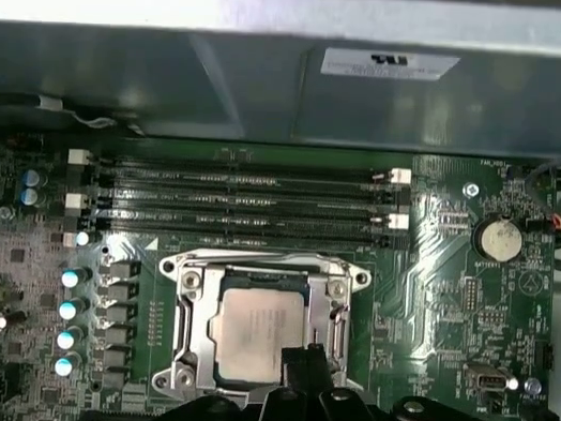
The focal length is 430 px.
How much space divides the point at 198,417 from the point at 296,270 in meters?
0.109

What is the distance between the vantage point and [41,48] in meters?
0.111

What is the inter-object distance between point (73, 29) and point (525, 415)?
0.805 feet

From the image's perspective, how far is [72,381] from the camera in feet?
0.677

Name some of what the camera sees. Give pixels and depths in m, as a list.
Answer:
- case wall [208,88]: 0.130 m
- white sticker [389,63]: 0.099 m

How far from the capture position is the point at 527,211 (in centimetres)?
21.1

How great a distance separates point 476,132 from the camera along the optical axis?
0.534 feet

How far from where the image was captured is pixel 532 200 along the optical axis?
0.690ft

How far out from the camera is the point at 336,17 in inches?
2.34

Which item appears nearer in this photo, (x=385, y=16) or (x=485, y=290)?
(x=385, y=16)

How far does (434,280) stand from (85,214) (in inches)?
6.63

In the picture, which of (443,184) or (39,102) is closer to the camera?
(39,102)

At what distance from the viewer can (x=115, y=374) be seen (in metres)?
0.200

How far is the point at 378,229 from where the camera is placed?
204 mm

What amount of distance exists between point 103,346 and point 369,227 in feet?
0.464

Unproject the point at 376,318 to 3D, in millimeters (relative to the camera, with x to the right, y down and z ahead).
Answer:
(47, 53, 209)

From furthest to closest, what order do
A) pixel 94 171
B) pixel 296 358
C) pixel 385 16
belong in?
pixel 94 171, pixel 296 358, pixel 385 16

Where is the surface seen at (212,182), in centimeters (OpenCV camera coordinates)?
(-3.3, -1.4, 20.6)
